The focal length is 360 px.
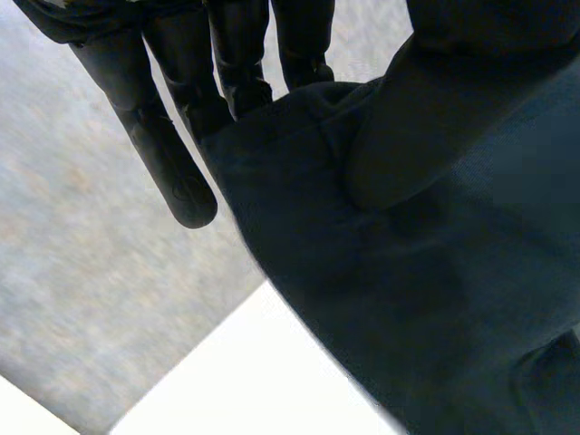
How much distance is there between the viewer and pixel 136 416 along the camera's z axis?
67.6 cm

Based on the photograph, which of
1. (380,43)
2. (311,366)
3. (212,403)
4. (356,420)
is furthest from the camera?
(380,43)

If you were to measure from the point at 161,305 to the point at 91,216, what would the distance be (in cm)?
22.3

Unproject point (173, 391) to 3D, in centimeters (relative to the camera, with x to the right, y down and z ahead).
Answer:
(-21.9, 31.8, 66.0)

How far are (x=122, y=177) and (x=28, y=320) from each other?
1.016 ft

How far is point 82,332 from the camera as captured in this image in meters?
0.675

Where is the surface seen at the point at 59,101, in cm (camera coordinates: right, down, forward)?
(-41.6, -21.5, 63.3)

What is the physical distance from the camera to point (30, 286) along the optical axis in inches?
25.12

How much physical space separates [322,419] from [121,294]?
0.483 metres

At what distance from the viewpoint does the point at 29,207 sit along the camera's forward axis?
0.628 m

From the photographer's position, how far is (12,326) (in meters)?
0.633

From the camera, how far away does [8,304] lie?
628 millimetres

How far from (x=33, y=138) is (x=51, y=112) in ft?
0.180

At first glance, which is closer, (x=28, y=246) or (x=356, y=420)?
(x=356, y=420)

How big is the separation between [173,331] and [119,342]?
0.104m

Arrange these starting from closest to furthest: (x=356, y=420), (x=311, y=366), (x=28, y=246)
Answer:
(x=356, y=420)
(x=311, y=366)
(x=28, y=246)

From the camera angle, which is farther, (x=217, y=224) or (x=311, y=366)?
(x=217, y=224)

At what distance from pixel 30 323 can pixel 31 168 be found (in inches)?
11.13

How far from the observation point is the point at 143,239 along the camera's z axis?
70.4 cm

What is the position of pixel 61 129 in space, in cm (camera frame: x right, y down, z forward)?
(-41.5, -16.5, 63.7)

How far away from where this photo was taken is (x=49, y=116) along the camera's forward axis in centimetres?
62.9

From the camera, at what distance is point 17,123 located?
613 mm
